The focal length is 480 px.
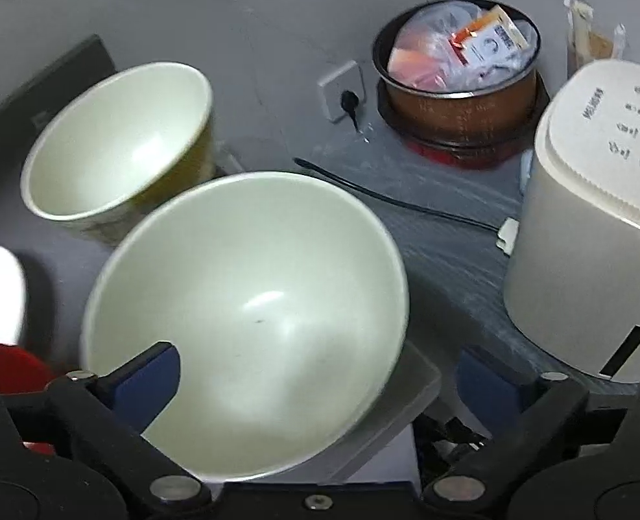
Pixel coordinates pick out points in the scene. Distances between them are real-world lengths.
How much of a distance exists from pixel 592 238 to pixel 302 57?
1.713 feet

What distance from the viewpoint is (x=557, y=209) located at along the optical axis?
0.327m

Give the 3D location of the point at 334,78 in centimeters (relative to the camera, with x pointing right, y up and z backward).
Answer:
(2.4, 29.5, -74.6)

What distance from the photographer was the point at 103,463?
0.062 m

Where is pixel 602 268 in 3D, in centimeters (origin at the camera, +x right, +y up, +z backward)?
(21.5, -0.9, -32.2)

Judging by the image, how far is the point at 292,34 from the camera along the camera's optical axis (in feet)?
2.105

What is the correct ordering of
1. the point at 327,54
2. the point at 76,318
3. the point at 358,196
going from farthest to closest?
the point at 327,54, the point at 358,196, the point at 76,318

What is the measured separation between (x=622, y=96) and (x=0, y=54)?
0.606 meters

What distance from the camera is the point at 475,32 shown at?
53.7cm

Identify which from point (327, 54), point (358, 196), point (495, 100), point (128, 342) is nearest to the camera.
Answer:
point (128, 342)

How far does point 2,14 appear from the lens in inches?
14.59

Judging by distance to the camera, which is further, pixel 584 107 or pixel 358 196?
pixel 358 196

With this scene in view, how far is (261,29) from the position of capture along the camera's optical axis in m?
0.604

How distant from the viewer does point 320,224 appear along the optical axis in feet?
0.772

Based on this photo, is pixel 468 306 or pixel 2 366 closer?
pixel 2 366

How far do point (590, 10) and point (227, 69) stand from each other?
46.7 centimetres

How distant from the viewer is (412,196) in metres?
0.604

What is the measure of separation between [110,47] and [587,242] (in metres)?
0.523

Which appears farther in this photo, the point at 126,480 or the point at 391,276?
the point at 391,276

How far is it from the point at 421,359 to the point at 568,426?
181 millimetres

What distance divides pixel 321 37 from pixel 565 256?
1.676ft

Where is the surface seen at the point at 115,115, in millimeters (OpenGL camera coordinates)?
(-160, 111, -340)

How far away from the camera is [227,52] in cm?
59.3
